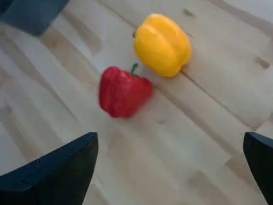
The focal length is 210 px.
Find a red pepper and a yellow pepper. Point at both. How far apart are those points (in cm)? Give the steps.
Red pepper: pixel (122, 90), depth ≈ 28.4 cm
Yellow pepper: pixel (162, 45), depth ≈ 27.0 cm
Difference in the image plane ≈ 7.8 cm
Depth difference = 28.4 − 27.0 = 1.4 cm
Distance = √(difference in the image plane² + depth difference²) = √(7.8² + 1.4²) = 7.9 cm
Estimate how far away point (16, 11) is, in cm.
37.3
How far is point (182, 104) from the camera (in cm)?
31.7
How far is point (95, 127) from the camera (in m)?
0.352
